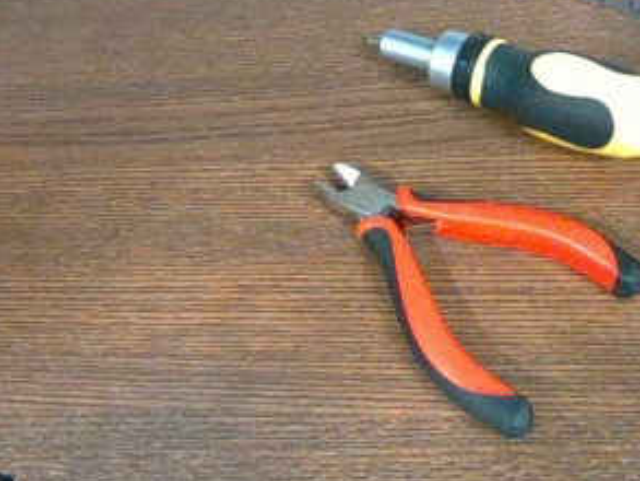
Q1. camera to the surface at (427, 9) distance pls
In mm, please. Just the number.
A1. 298

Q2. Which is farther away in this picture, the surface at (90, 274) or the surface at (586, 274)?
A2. surface at (90, 274)

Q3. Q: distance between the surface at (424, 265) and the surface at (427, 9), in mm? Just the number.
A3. 125

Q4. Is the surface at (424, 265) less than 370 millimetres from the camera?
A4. Yes.

